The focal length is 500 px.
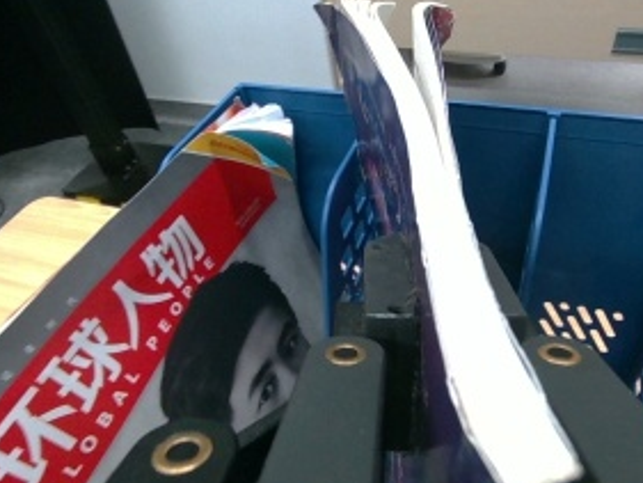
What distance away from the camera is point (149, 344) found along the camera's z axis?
232 millimetres

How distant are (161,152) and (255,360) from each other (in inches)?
65.82

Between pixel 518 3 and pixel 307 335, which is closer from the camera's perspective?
pixel 307 335

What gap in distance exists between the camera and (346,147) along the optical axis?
276 mm

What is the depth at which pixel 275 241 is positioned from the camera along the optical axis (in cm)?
30.5

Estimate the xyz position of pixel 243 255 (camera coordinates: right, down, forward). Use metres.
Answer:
(-0.042, 0.008, 0.282)

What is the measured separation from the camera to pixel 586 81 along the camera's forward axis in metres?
1.761

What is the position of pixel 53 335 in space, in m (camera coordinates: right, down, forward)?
(-0.099, 0.035, 0.198)

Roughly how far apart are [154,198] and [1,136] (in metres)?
1.877

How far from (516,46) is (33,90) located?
4.983 feet

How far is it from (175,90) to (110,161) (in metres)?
0.388

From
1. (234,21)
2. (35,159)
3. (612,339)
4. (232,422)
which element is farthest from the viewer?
(35,159)

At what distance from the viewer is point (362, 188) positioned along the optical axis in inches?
9.37

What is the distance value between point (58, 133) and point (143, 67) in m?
0.375

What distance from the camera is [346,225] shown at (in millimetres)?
226

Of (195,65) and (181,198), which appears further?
(195,65)

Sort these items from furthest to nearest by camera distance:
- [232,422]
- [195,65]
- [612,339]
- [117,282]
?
[195,65]
[612,339]
[232,422]
[117,282]

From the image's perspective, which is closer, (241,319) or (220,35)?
(241,319)

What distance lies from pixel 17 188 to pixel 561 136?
6.565 feet

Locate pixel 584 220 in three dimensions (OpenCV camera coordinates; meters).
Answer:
(0.140, -0.011, 0.249)

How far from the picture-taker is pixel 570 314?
0.304 metres

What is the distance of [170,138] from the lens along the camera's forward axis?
1.919m

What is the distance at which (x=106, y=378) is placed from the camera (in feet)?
0.701
